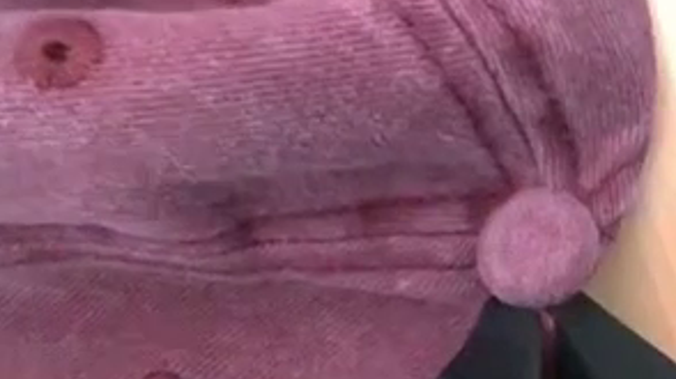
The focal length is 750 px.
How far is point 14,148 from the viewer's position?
0.107 m

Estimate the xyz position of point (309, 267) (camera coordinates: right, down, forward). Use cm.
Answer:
(-0.4, 1.2, 11.3)

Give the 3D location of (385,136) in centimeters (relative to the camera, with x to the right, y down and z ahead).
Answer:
(0.7, -0.7, 10.0)

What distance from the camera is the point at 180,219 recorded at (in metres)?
0.111

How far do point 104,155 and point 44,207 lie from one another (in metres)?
0.014

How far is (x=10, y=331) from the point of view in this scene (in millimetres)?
123

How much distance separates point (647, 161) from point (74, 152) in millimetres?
78

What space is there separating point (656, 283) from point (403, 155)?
0.041 metres

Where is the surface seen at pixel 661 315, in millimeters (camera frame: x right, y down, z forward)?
(47, 18, 101)

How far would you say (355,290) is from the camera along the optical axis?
0.111 m

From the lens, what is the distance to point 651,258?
10.1cm

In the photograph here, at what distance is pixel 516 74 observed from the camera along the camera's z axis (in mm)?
96

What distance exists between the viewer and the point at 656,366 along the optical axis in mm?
74

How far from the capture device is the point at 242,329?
115 millimetres

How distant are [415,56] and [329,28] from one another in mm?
12

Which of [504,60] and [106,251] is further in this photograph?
[106,251]

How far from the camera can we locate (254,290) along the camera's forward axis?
116 mm

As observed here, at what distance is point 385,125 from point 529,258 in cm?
2.6

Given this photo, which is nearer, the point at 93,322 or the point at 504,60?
the point at 504,60
